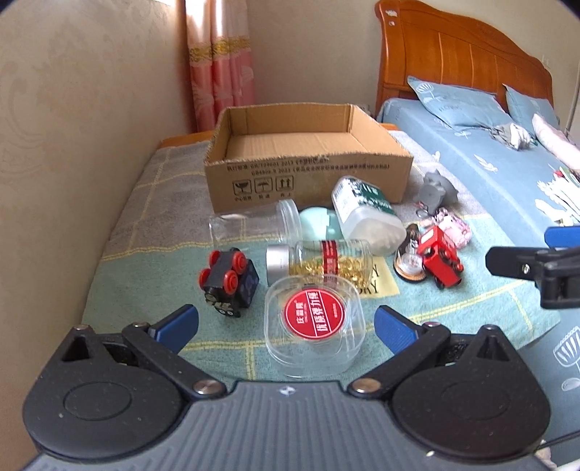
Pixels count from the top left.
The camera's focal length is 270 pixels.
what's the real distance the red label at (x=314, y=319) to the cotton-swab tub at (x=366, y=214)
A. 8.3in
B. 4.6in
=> B
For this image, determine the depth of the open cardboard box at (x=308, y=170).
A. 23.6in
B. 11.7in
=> B
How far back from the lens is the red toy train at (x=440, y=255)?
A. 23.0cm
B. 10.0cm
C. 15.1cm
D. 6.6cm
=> A
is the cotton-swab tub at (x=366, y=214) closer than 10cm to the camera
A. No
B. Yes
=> A
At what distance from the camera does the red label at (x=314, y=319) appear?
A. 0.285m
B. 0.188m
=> B
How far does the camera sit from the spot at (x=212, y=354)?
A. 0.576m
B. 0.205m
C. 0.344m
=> B
